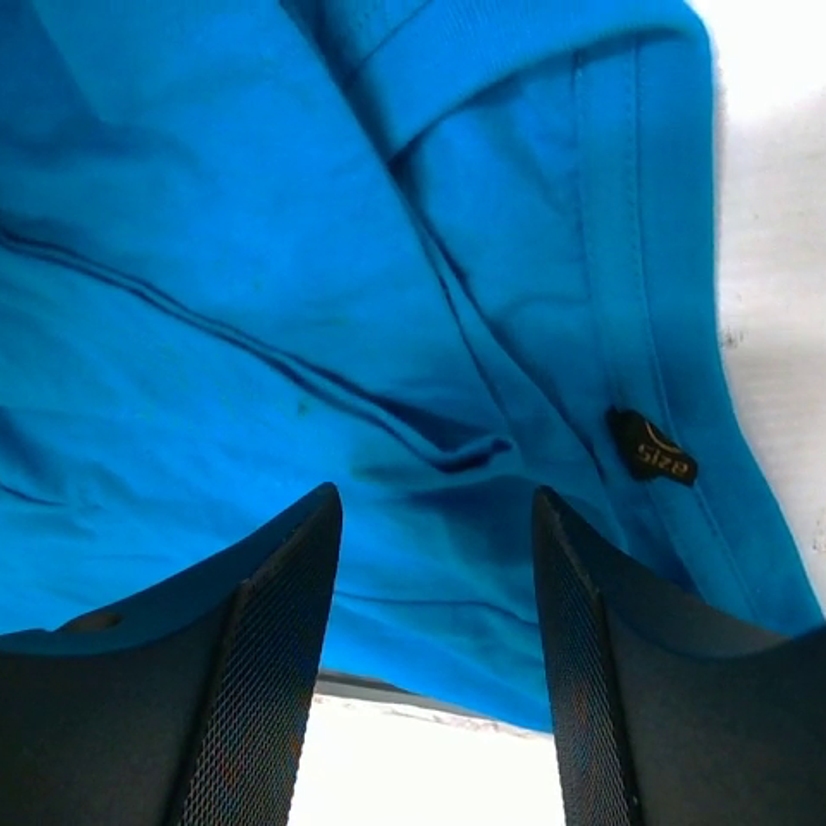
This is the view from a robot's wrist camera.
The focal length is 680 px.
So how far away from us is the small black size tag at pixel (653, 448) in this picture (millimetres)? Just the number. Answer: 138
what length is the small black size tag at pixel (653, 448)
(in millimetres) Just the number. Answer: 22
